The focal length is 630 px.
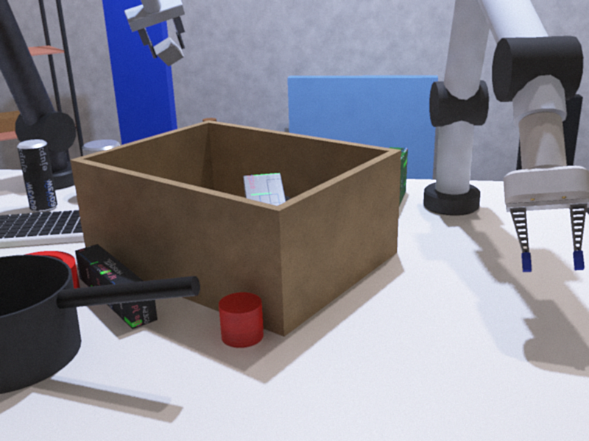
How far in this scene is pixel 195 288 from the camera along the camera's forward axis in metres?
0.677

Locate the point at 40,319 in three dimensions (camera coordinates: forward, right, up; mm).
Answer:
(698, -282, -110)

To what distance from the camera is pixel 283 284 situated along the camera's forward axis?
2.513ft

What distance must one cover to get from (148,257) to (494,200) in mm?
680

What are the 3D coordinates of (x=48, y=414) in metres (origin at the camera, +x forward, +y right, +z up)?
(0.665, -0.260, -0.205)

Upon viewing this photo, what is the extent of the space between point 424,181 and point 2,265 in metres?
0.850

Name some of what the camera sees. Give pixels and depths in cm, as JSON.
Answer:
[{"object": "cylinder", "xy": [241, 320], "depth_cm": 75.6}, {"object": "block", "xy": [168, 51], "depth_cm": 159.3}, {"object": "box", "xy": [113, 273], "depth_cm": 86.4}, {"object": "can", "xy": [37, 176], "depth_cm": 119.9}]

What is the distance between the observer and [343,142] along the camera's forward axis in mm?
1001

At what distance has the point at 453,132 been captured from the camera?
111.4 centimetres

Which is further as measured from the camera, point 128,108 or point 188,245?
point 128,108

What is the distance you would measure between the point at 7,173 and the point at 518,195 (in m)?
1.198

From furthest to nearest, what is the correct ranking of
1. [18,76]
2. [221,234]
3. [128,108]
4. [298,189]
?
[128,108], [18,76], [298,189], [221,234]

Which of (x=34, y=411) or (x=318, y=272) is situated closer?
(x=34, y=411)

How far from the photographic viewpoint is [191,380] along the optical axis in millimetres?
713

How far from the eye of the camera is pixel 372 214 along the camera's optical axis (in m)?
0.916

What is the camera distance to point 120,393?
0.694 metres

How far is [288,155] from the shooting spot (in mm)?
1067

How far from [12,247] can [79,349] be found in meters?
0.386
